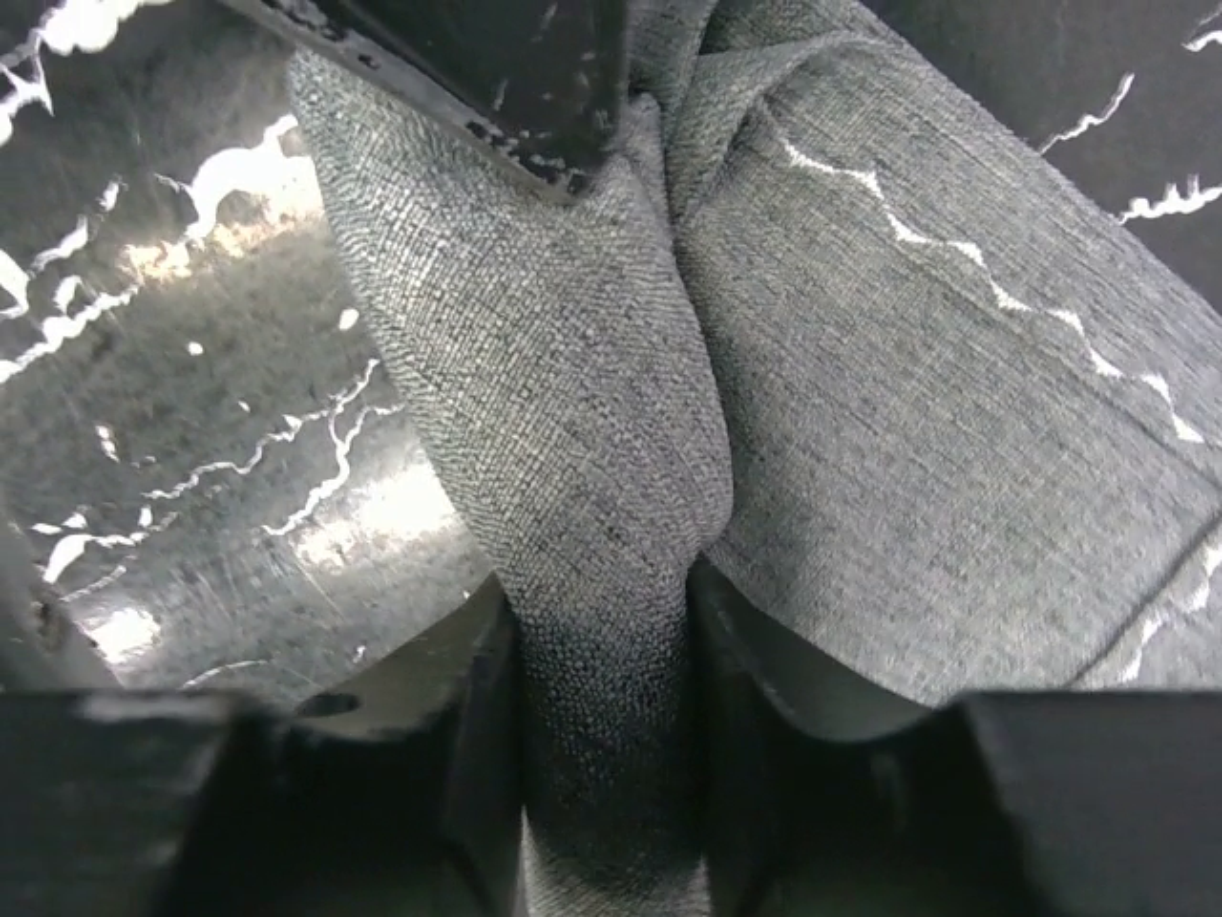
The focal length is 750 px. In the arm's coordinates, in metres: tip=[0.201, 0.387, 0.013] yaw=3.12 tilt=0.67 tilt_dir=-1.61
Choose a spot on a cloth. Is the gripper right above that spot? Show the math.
Cloth: pixel (833, 348)
Where the gripper would land: (609, 564)
Error right in the image ≈ 0.042 m
Error up in the image ≈ 0.042 m
Image right, in the arm's axes = (cos(yaw), sin(yaw)) = (cos(3.12), sin(3.12)) = (-1.000, 0.022)
Image up, in the arm's axes = (-sin(yaw), cos(yaw)) = (-0.022, -1.000)
Move = error right × image right + error up × image up = 0.042 × (-1.000, 0.022) + 0.042 × (-0.022, -1.000) = (-0.043, -0.041) m
New position = tip + move = (0.201, 0.387) + (-0.043, -0.041) = (0.158, 0.346) m
Distance to move = √((-0.043)² + (-0.041)²) = 0.059 m
Lined up (within 0.02 m)? 0.059 ≥ 0.02, so no
